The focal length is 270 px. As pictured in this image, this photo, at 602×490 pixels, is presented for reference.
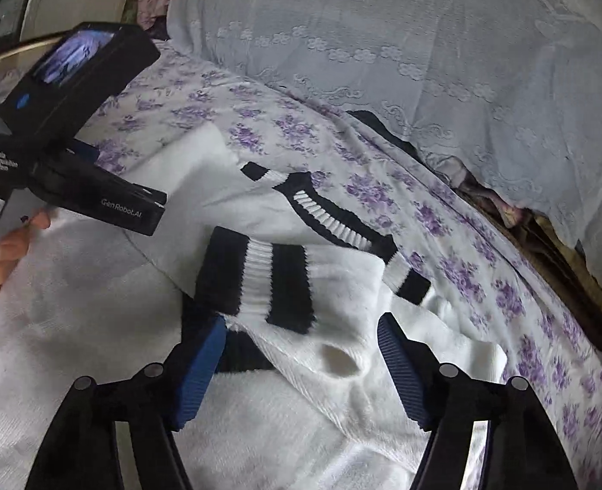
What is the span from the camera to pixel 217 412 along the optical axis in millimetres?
108

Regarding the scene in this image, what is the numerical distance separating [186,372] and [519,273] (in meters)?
0.426

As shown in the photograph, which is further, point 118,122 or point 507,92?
point 507,92

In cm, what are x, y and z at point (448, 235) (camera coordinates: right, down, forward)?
(19.4, -1.3, 31.5)

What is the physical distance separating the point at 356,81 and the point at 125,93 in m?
0.485

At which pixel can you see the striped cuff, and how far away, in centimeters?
(257, 283), 15.3 centimeters

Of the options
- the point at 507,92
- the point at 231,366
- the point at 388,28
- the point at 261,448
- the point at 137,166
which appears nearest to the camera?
the point at 261,448

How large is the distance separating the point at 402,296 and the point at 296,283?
0.373 ft

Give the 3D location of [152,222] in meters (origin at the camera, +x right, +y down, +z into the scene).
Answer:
(-0.087, -0.014, 0.140)

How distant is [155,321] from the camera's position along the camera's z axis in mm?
129

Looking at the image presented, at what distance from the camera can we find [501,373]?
0.574 feet

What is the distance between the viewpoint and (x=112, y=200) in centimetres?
11.9

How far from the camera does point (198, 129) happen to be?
25.1cm

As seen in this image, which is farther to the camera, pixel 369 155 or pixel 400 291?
pixel 369 155

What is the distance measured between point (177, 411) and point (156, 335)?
0.262ft

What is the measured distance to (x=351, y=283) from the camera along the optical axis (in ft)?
0.560

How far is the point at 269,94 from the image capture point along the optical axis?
18.34 inches

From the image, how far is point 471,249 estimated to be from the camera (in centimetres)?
30.7
